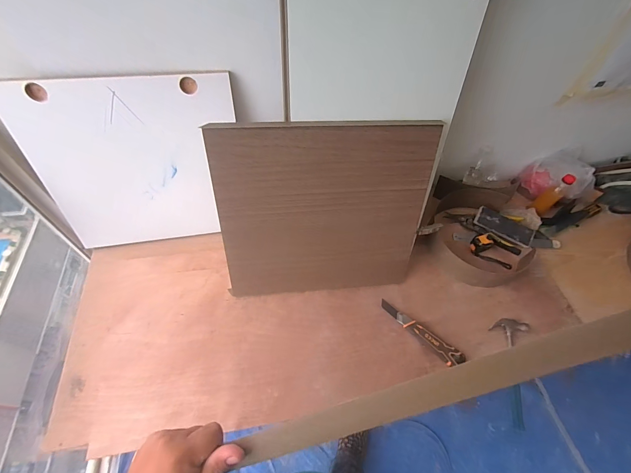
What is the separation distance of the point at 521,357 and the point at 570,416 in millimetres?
1456

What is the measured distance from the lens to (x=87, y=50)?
27.95 inches

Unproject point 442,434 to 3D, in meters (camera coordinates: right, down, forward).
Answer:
(0.480, 0.748, 1.170)

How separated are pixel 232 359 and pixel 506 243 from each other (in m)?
0.85

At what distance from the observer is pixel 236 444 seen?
1.033 feet

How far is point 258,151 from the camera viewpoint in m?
0.60

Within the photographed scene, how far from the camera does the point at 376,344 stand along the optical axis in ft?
2.49

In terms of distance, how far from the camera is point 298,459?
3.656 ft

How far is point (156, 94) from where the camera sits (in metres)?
0.65

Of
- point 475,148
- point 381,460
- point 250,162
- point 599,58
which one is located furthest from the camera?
point 381,460

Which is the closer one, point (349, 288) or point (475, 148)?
point (349, 288)

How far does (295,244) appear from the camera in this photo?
0.77 m

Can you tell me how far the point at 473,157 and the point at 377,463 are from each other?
112.7cm

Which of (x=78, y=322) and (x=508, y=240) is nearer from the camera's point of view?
(x=78, y=322)

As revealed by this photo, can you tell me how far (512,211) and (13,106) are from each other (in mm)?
1316

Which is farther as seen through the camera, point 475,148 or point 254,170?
point 475,148

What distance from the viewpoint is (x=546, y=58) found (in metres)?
0.78

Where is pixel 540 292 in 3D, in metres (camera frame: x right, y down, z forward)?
(0.624, 0.155, 0.857)

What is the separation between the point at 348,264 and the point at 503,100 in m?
0.65

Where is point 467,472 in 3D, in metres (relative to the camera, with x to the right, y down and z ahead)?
(0.548, 0.851, 1.117)

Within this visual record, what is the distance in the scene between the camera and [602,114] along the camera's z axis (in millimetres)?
918

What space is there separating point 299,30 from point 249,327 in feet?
2.08

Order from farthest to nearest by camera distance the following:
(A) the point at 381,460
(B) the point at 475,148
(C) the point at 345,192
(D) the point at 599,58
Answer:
(A) the point at 381,460
(B) the point at 475,148
(D) the point at 599,58
(C) the point at 345,192
